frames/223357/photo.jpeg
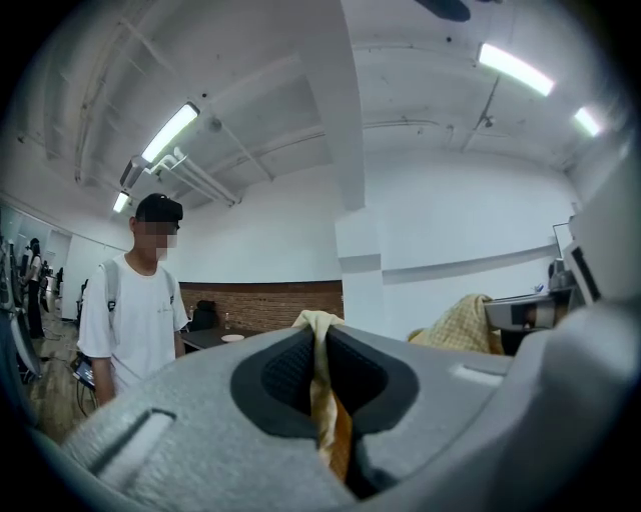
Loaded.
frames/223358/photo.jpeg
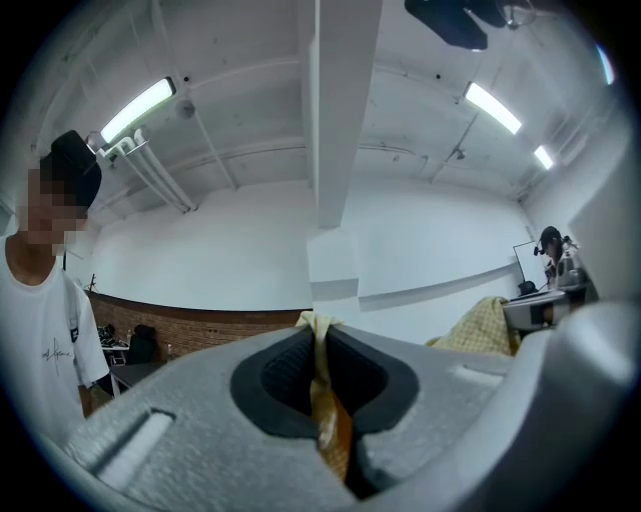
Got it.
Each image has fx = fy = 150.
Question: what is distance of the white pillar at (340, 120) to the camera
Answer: Around 58 cm.

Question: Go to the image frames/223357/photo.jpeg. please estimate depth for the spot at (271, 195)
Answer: Around 217 cm.

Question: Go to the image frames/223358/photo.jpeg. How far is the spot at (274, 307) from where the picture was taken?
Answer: Around 135 cm.

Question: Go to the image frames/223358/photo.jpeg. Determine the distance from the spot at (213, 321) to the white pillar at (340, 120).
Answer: Around 201 cm.

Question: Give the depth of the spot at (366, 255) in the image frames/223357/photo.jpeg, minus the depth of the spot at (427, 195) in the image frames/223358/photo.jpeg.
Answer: -56 cm.

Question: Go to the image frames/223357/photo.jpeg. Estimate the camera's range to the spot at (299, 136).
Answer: Around 169 cm.

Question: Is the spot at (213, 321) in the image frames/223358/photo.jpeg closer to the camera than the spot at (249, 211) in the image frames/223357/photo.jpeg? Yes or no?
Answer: Yes.

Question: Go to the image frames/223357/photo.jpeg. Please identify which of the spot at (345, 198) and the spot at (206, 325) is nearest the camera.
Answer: The spot at (345, 198).

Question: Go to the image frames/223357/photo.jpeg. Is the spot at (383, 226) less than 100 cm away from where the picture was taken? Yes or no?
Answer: No.

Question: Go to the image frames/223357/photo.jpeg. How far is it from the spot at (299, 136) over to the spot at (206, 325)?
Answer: Around 304 cm.

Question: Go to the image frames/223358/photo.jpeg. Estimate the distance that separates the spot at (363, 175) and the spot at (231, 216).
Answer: Around 191 cm.

